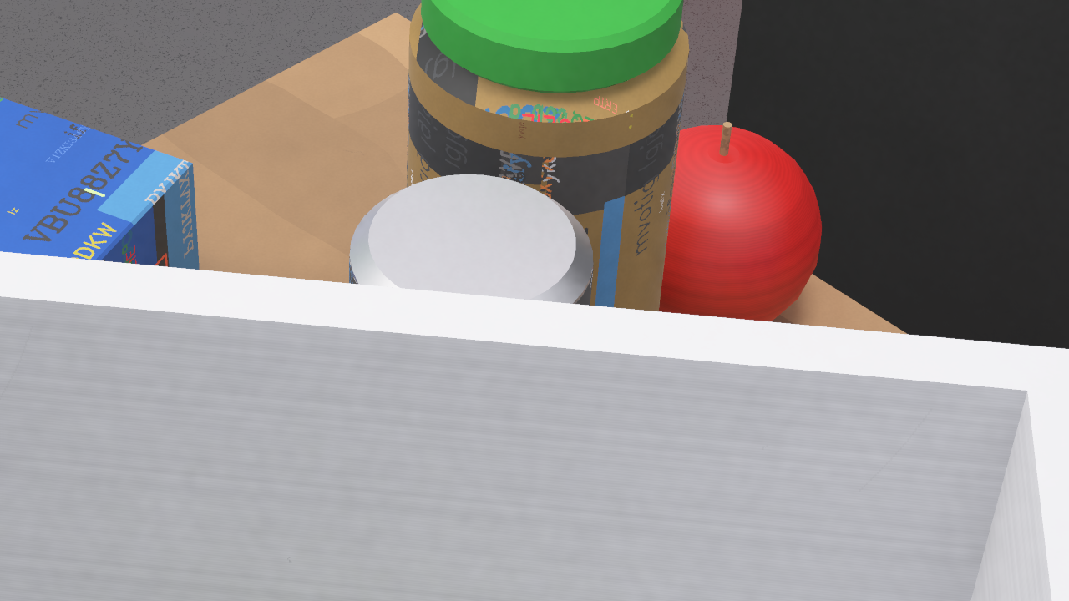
- Find the depth of the point at (670, 85). I need it in cm.
= 55
- What's the as-the-crow-flies distance from the point at (341, 510) to the point at (670, 85)? I need it in cm.
= 15
- i need the depth for the point at (341, 510)
I need it in cm.
= 46
- Measure the straight-line distance from the point at (254, 401) to the point at (331, 452). I need it in cm.
= 2
- The point at (14, 597) is how far from the camera? I need it in cm.
= 48
- What depth would a depth sensor at the camera report for the point at (254, 401)? I need it in cm.
= 44
